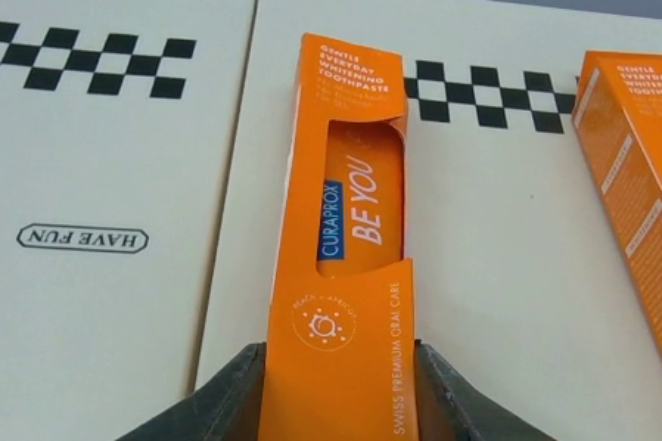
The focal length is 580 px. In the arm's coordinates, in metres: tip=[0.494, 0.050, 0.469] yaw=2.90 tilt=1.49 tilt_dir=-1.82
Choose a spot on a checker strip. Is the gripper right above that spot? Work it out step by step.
Checker strip: at (25, 55)
Going straight down, the gripper lands at: (341, 354)
Error right in the picture ≈ -0.126 m
Error up in the picture ≈ 0.136 m
Picture right, in the arm's axes = (cos(yaw), sin(yaw)) = (cos(2.90), sin(2.90)) = (-0.971, 0.239)
Picture up, in the arm's axes = (-sin(yaw), cos(yaw)) = (-0.239, -0.971)
Move = error right × picture right + error up × picture up = -0.126 × (-0.971, 0.239) + 0.136 × (-0.239, -0.971) = (0.090, -0.162) m
Goal = tip + move = (0.494, 0.050) + (0.090, -0.162) = (0.584, -0.112) m
Length of the move = √(0.090² + (-0.162)²) = 0.185 m
Lined up (within 0.02 m)? 0.185 ≥ 0.02, so no
